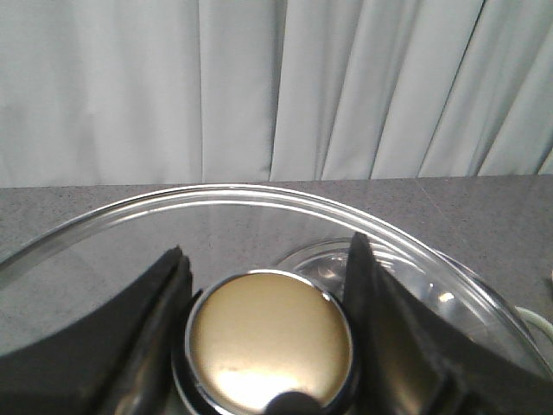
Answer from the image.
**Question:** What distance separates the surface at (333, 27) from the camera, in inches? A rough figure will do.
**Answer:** 24 inches

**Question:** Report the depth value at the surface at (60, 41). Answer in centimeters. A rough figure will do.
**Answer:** 56 centimeters

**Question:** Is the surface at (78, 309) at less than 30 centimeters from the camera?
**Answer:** nope

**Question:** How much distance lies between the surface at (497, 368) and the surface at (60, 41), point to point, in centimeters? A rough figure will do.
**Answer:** 62 centimeters

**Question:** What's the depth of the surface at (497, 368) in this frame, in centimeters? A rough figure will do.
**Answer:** 7 centimeters

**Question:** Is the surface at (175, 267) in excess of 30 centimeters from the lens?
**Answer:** nope

